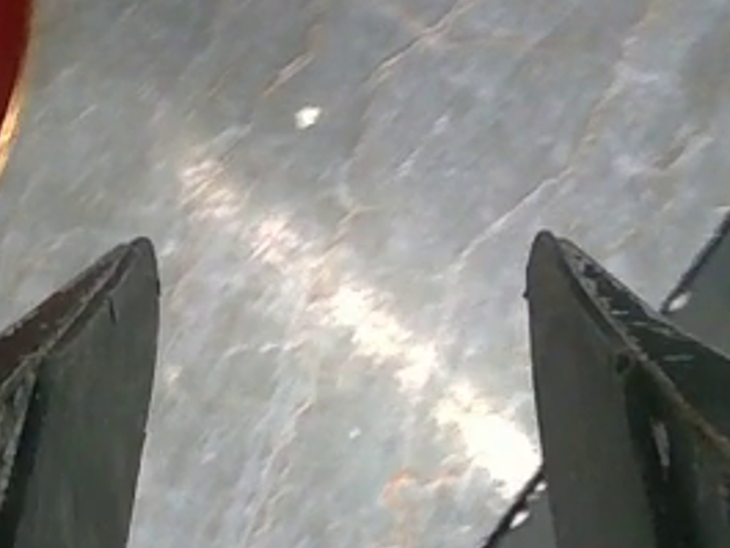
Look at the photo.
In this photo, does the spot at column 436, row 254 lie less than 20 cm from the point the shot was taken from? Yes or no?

No

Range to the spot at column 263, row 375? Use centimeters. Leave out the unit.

37.0

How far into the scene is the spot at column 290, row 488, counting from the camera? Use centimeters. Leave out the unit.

37.4

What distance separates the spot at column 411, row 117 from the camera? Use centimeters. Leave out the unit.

38.8

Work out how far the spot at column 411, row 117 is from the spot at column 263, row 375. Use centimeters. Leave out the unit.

10.5

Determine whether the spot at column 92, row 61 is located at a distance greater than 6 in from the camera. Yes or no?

Yes

